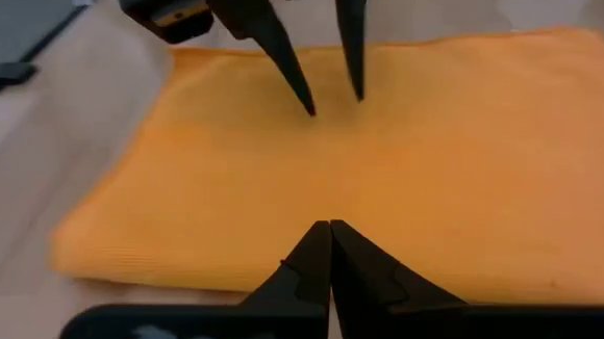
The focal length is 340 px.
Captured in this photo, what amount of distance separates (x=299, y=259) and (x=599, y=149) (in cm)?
18.0

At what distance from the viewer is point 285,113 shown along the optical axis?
0.211 m

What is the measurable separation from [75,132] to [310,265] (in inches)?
9.07

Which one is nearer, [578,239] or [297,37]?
[578,239]

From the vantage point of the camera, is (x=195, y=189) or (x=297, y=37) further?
(x=297, y=37)

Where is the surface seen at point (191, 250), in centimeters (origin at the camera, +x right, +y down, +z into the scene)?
(-5.0, 3.6, 14.8)

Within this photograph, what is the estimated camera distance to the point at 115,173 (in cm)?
18.9

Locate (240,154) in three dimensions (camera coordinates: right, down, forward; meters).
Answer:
(-0.035, -0.009, 0.191)

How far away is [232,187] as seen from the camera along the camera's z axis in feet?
0.574

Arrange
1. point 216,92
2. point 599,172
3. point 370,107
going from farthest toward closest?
point 216,92 > point 370,107 > point 599,172

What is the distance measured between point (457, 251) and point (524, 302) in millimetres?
28

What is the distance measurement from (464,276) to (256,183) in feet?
0.341

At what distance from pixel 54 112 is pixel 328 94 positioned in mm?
207

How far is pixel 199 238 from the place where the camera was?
6.03 inches

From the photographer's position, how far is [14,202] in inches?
7.54

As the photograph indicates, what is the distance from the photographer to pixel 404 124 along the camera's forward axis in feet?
0.642

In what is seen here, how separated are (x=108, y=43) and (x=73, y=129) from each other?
0.426ft

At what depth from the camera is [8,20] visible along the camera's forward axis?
1.265ft

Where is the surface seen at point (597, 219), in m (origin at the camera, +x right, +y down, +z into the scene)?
(0.126, 0.022, 0.144)

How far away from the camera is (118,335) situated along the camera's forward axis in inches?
1.33

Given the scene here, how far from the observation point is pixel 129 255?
0.147 m

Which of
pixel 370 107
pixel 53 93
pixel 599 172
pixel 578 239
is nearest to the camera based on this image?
pixel 578 239

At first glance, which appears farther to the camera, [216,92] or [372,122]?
[216,92]
